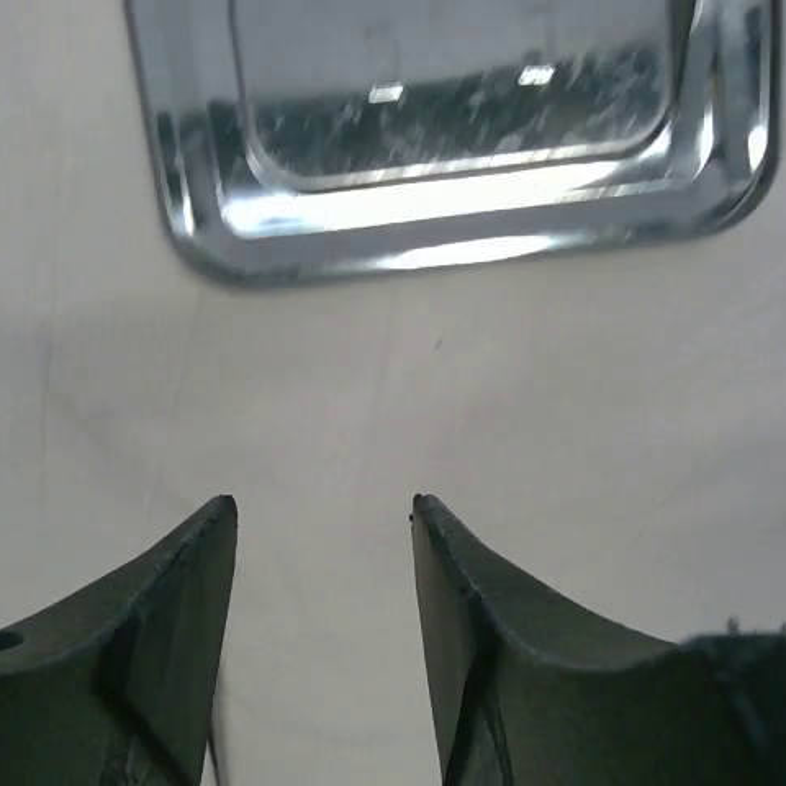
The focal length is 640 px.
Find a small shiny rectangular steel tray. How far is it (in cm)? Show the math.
Position in the image: (338, 138)
Edge pixels: (149, 141), (776, 141)
Apparent size = 776 - 149 = 627 px
Real size ~ 24.9 cm
Depth = focal length * real size / apparent size = 640 * 24.9 / 627 = 25.4 cm
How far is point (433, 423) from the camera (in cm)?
27.5
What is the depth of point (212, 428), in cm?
27.1
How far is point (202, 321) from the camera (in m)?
0.26
